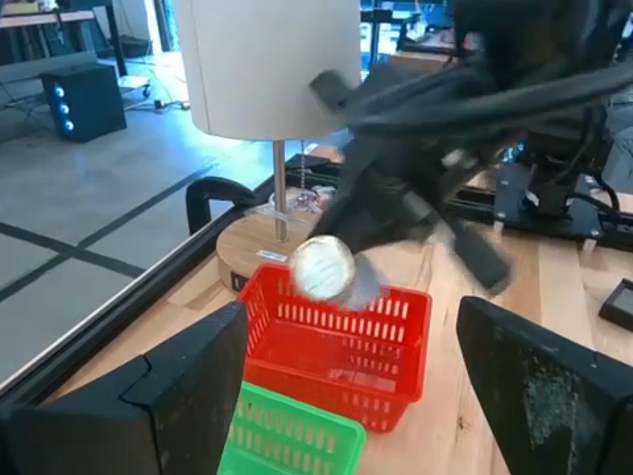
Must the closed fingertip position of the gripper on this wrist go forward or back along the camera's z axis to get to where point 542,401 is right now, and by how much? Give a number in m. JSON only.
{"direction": "back", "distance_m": 0.036}

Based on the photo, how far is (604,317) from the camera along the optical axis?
0.413m

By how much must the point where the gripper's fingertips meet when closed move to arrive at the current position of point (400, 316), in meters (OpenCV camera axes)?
(0.061, 0.047, 0.256)

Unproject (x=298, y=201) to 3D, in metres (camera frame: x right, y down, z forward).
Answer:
(-0.022, -0.045, 0.533)

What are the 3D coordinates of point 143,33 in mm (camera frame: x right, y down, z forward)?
(-1662, -1950, 4086)

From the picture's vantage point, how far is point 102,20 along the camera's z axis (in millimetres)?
3624

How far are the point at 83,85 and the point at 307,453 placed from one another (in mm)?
3511

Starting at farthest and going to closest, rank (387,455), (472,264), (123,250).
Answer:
1. (123,250)
2. (387,455)
3. (472,264)

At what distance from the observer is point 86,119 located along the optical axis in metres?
3.183

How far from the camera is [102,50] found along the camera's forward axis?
366.2cm

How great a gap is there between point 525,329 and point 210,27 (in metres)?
0.295

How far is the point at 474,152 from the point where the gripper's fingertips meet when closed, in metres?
0.157

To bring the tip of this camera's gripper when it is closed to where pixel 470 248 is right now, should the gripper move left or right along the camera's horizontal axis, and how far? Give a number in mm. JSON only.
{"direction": "right", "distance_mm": 70}

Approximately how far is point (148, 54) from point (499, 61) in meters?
4.693

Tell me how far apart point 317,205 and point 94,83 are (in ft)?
10.685

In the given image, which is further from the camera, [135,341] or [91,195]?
[91,195]

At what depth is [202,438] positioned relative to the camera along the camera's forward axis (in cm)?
7.5

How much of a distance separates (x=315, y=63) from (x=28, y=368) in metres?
0.323

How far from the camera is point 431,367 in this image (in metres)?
0.360

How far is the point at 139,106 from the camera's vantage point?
389.2 centimetres

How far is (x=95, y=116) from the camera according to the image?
10.610 feet

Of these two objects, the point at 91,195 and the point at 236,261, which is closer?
the point at 236,261

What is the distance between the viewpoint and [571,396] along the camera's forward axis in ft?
0.216

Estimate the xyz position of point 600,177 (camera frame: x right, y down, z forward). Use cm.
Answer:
(35.0, -7.4, 51.9)

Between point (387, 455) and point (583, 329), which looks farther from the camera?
point (583, 329)

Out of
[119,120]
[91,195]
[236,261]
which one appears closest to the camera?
[236,261]

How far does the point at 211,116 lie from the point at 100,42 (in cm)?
406.8
